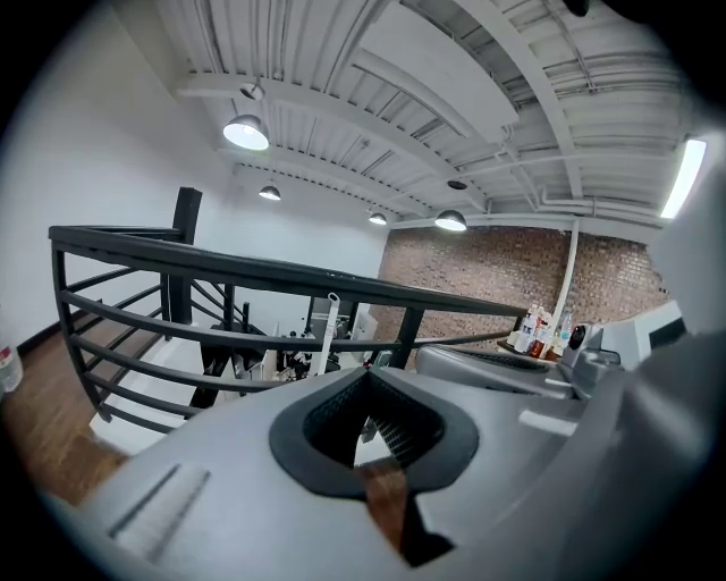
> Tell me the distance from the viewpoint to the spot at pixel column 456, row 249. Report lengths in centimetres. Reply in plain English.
The camera depth at the spot at pixel column 456, row 249 is 378 cm.
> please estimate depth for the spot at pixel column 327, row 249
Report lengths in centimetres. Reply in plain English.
The spot at pixel column 327, row 249 appears at a camera distance of 564 cm.
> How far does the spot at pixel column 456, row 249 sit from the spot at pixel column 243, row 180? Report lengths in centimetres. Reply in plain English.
From the spot at pixel column 243, row 180 to the spot at pixel column 456, row 249 it is 622 cm.
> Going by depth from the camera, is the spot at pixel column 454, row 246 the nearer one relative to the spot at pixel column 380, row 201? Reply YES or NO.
YES.
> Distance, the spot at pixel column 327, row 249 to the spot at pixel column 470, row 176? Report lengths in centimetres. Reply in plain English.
In the real scene, the spot at pixel column 327, row 249 and the spot at pixel column 470, row 176 are separated by 451 cm, point to point.
